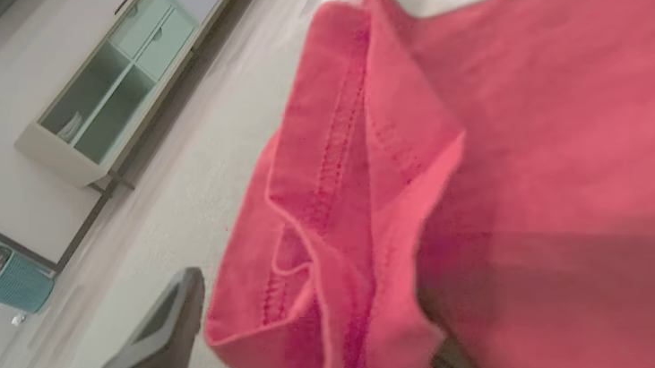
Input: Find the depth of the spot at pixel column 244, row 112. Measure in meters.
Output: 0.421 meters.
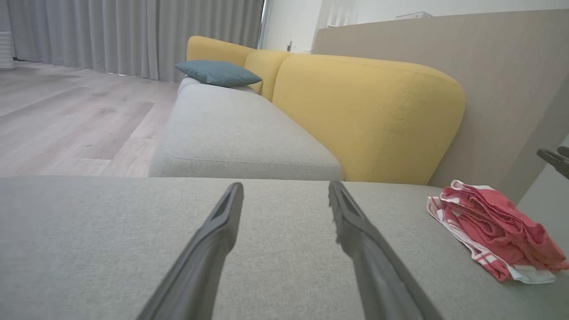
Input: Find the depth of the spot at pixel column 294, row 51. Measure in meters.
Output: 2.042 meters.
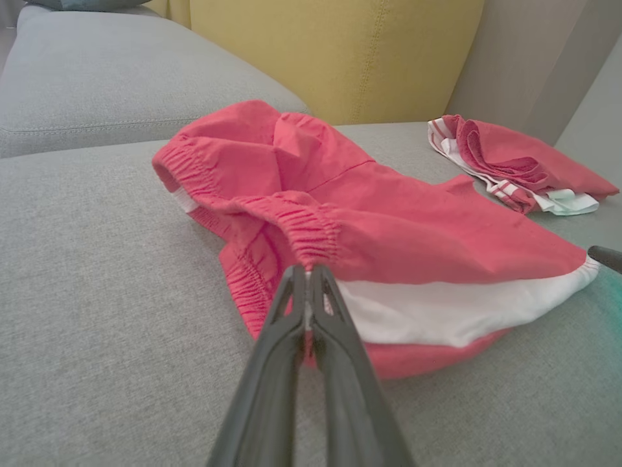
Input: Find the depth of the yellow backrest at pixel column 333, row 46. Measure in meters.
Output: 0.642 meters.
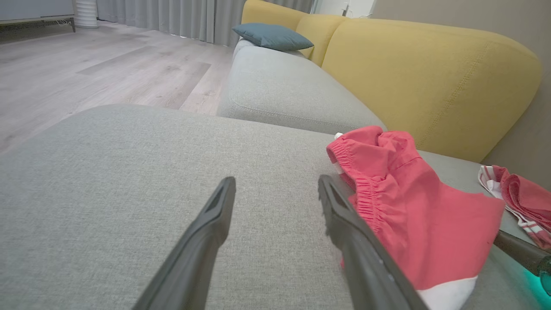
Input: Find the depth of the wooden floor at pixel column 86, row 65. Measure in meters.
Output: 1.429 meters.
